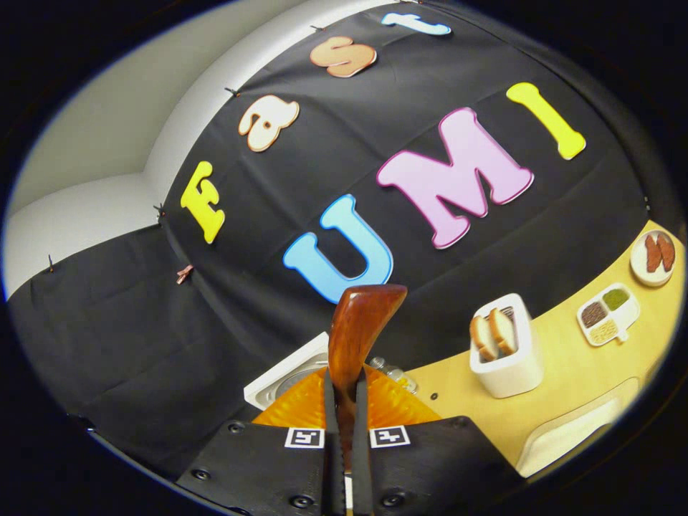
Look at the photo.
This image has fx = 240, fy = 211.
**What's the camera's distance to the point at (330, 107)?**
About 55.5 cm

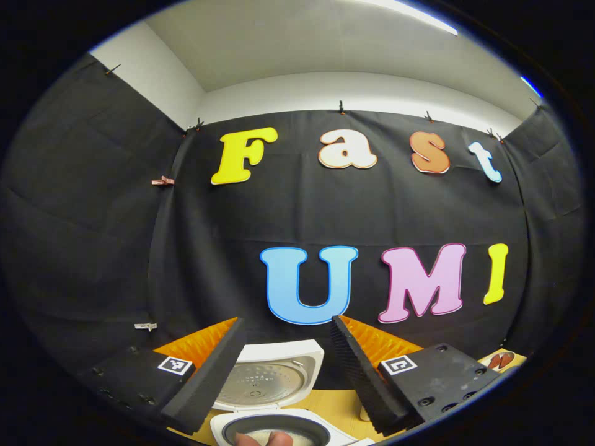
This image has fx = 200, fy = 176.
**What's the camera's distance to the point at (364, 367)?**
About 6.7 cm

